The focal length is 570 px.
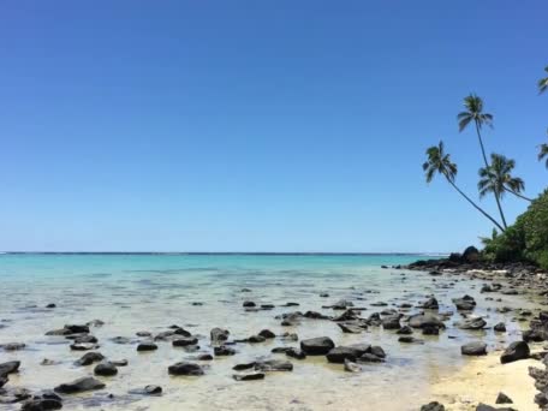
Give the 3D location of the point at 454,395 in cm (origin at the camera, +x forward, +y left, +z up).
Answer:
(1057, -338, -357)

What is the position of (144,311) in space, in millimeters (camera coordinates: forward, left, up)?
(25172, 5580, -4608)

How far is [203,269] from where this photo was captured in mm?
79177

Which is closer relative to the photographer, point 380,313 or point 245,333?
point 245,333

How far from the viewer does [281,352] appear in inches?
606

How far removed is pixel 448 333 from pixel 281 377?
8422 millimetres

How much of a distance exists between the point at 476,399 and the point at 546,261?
4130 centimetres

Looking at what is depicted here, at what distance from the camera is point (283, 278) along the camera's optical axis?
55.6m

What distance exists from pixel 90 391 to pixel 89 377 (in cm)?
40

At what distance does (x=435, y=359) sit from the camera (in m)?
14.4

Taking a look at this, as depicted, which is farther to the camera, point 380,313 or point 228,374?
point 380,313

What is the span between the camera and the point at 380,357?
14.5 m

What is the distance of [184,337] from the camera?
17.4 m

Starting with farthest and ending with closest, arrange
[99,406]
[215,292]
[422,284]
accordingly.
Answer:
[422,284] → [215,292] → [99,406]

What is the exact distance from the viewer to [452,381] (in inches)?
467

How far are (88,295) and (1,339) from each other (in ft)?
54.1

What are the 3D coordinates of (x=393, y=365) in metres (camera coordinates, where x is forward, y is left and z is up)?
(13.66, -2.88, -3.86)

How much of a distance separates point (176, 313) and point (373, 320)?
28.3 ft

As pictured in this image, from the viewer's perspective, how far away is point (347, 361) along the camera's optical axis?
13.8 m

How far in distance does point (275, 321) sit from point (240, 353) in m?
6.61

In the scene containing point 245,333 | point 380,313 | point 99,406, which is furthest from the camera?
point 380,313

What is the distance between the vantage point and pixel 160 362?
46.8 ft

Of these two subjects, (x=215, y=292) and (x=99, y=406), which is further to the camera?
(x=215, y=292)
